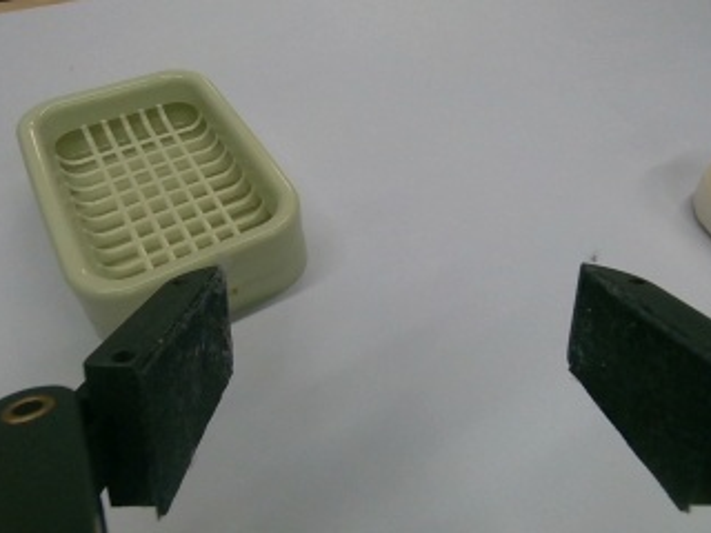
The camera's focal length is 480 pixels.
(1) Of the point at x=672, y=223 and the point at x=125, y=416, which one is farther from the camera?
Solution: the point at x=672, y=223
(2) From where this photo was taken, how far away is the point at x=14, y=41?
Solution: ~30.1 cm
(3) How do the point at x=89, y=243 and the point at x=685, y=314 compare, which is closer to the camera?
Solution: the point at x=685, y=314
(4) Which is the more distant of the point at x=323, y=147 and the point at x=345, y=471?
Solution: the point at x=323, y=147
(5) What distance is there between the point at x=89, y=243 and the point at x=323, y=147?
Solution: ~12.2 cm
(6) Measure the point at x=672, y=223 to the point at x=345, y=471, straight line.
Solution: ~19.4 cm
